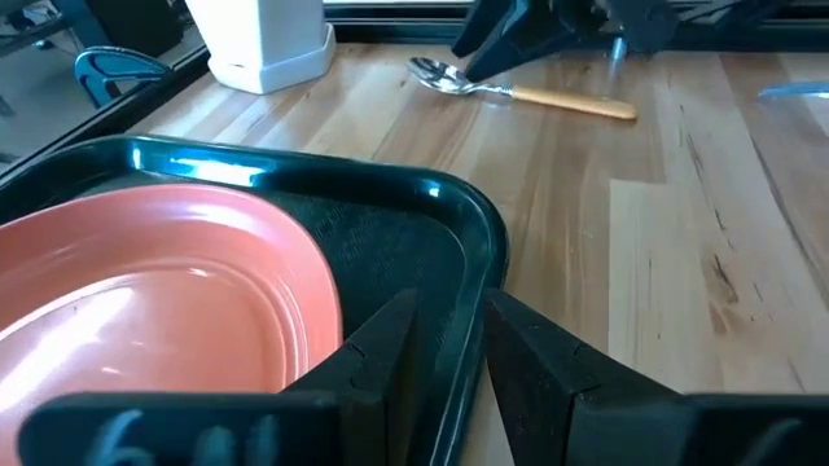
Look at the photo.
<question>Figure out the three-component gripper-frame offset to the wooden handle at pixel 614,109. [centimetres]</question>
<answer>right 13.8, then up 3.8, then forward 23.2</answer>
<question>What's the sideways correction so the jaws line up with the orange-red plate at pixel 169,291 (centimetres)?</question>
<answer>left 14.5</answer>
<question>Compute the distance along the gripper's forward axis from the finger tips to the spoon at pixel 438,75. [centimetres]</question>
<answer>29.4</answer>
<question>Is the robot's tool lined up with the spoon at pixel 438,75, allowing 3 centimeters of error?</question>
<answer>no</answer>
<question>what's the forward distance to the orange-red plate at pixel 169,291 from the fingertips along the gripper's axis
[centimetres]</question>
<answer>10.6</answer>
